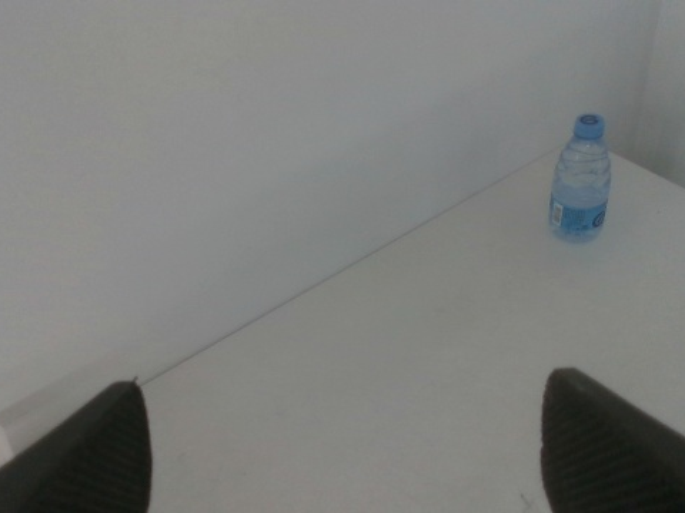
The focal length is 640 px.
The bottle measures 0.062 m across.
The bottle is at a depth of 0.746 m.
